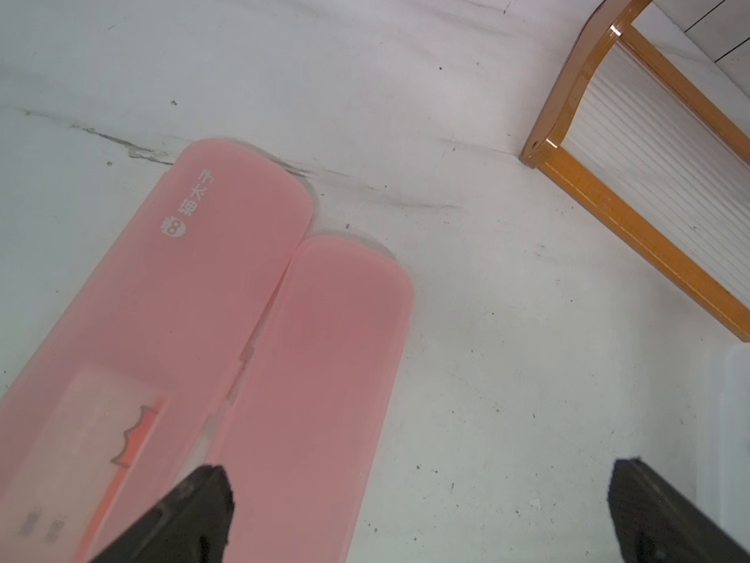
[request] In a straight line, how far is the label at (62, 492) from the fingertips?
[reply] 162 millimeters.
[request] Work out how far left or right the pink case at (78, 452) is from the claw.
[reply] Left: 137 millimeters.
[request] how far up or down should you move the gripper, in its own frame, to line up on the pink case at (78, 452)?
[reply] Down: 59 millimeters.
